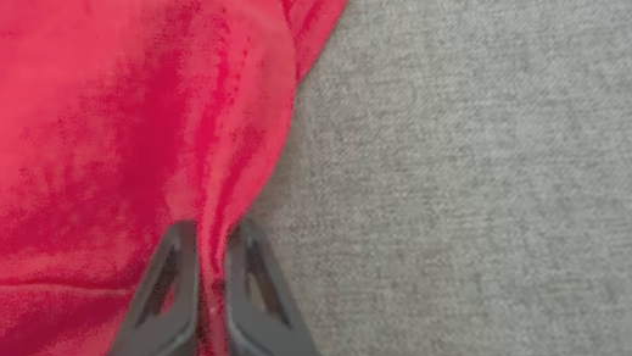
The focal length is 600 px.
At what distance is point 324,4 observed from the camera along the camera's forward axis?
0.446 feet

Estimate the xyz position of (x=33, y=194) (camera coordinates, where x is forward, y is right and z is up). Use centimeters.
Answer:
(10.0, -5.0, -0.3)

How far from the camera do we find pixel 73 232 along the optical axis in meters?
0.10

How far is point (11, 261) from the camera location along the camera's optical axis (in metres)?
0.10

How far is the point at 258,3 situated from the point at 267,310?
66mm

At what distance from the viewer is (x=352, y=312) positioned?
10.9 cm

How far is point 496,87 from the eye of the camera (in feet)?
0.42

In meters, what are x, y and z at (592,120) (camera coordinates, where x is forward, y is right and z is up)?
(0.126, 0.054, 0.011)

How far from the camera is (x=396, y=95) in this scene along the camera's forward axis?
0.423 feet

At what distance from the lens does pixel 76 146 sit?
103 millimetres

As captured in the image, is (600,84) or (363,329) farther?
(600,84)

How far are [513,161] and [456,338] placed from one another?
0.04 m

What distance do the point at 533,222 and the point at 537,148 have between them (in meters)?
0.02

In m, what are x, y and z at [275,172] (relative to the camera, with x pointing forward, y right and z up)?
(0.121, -0.008, 0.001)

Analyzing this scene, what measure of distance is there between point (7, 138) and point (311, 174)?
0.06 m

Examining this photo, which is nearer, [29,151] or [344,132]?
[29,151]

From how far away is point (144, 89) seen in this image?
10.8 centimetres

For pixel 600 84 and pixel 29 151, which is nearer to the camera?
pixel 29 151

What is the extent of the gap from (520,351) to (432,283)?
0.70 inches

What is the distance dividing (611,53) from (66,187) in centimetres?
11.4

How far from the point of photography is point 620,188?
119 mm
